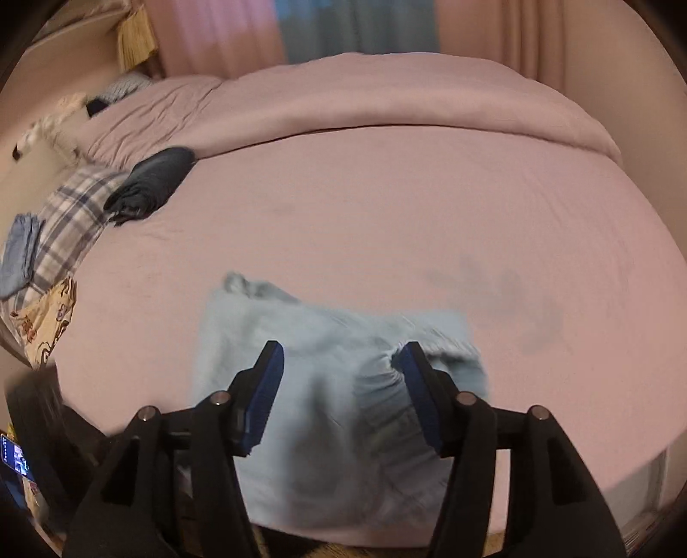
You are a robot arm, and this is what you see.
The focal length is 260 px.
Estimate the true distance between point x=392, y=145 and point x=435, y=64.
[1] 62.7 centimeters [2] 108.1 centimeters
1
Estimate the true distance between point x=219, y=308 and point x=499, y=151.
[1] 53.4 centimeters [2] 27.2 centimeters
1
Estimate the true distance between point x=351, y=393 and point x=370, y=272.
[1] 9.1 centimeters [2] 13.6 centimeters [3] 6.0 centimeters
2
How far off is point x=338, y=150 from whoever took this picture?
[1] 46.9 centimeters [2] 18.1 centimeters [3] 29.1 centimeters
1
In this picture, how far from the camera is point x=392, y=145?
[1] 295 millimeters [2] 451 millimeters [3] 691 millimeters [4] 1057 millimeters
2
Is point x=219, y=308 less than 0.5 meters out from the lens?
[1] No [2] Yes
2
